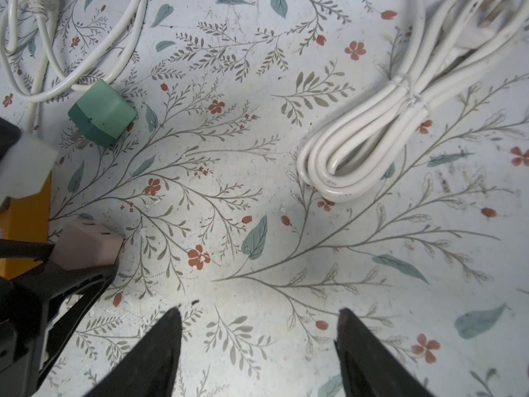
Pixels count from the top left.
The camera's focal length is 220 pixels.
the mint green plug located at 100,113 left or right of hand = left
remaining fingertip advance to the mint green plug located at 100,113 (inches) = 5.8
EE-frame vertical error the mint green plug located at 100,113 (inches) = 2.3 up
